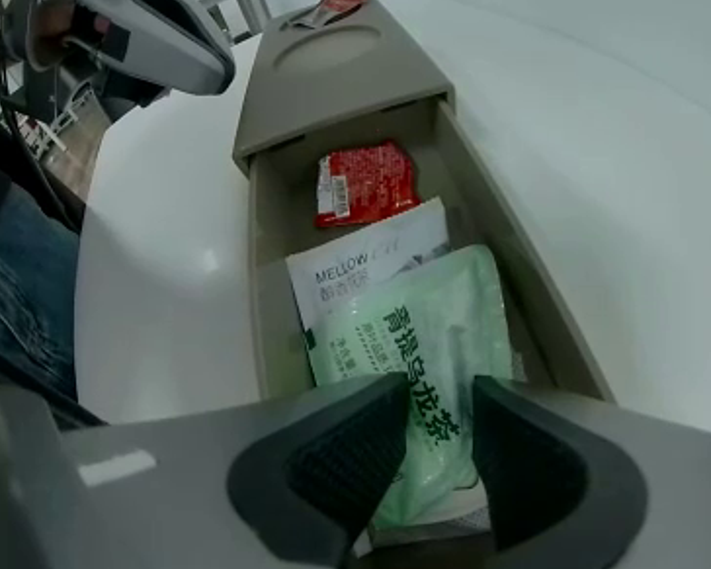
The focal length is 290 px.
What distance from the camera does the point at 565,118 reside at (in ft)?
0.555

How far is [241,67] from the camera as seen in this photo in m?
0.371

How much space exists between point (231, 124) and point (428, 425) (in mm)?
333

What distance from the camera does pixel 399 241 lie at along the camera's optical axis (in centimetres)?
13.9

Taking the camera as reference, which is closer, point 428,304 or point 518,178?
point 428,304

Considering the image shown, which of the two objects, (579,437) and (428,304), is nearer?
(579,437)

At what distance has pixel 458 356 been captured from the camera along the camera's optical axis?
0.382 feet

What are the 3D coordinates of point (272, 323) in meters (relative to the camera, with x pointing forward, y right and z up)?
(0.128, -0.035, -0.016)

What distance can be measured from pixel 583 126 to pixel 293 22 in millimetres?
286

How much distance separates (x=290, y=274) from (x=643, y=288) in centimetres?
19.3

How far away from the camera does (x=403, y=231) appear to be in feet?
0.459

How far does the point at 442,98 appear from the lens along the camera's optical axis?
0.132 metres

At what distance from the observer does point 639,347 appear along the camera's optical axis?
4.08 inches

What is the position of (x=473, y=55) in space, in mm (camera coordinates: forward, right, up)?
(235, 111, 241)

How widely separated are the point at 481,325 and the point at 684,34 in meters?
0.335

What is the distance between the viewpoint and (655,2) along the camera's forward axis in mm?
100

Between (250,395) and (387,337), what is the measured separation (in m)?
0.091

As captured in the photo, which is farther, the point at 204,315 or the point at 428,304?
the point at 204,315

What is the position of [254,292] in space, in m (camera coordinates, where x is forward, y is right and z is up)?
(0.125, -0.041, -0.004)

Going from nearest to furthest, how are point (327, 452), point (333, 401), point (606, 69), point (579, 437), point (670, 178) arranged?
point (579, 437)
point (327, 452)
point (333, 401)
point (670, 178)
point (606, 69)

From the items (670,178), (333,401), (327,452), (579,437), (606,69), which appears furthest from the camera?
(606,69)

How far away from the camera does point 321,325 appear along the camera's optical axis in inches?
5.73

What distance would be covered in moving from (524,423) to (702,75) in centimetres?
35.0
